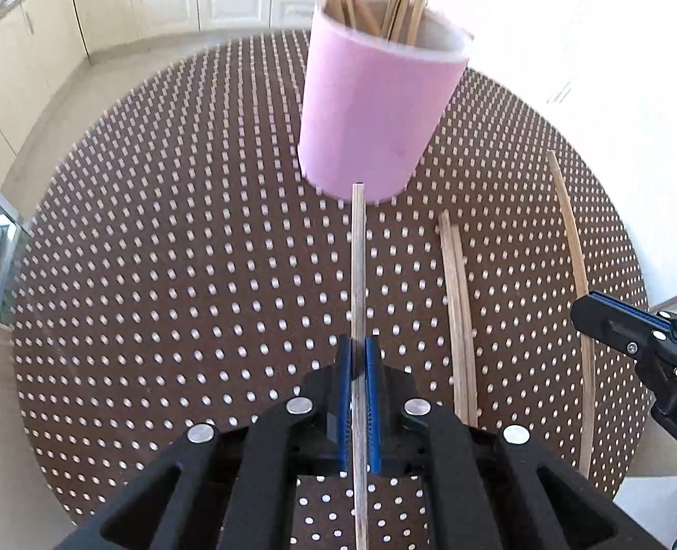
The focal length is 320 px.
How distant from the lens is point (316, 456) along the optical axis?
0.066 metres

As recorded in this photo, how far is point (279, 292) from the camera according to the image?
20.4 cm

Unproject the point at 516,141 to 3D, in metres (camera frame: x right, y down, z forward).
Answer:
(0.221, -0.167, 0.331)

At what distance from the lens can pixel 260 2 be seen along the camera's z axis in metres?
1.072

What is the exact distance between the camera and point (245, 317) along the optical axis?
0.194m

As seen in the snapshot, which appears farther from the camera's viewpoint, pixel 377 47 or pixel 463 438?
pixel 377 47

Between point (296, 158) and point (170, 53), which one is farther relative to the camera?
point (170, 53)

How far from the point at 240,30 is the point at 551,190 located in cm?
163.8

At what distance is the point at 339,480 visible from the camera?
0.160 metres

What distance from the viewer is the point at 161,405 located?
161mm

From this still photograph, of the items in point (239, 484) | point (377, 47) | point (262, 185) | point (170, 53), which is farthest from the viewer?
point (170, 53)

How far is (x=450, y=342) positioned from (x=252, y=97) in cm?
29.0

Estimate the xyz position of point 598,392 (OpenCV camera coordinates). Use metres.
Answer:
(0.236, 0.112, 0.207)

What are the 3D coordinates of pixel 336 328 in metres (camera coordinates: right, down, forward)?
(-0.001, 0.034, 0.201)

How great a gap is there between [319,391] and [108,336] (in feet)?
0.553

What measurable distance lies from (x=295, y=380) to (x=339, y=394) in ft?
0.337

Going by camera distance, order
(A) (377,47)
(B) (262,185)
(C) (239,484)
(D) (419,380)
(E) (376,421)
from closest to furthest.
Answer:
(C) (239,484), (E) (376,421), (A) (377,47), (D) (419,380), (B) (262,185)

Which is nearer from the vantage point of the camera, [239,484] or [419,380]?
[239,484]

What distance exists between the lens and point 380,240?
0.232 meters

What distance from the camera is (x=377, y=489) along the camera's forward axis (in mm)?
158

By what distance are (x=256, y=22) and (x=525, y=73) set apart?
140.3cm

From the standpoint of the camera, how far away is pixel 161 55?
124.9cm

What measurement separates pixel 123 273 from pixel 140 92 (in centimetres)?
23.4
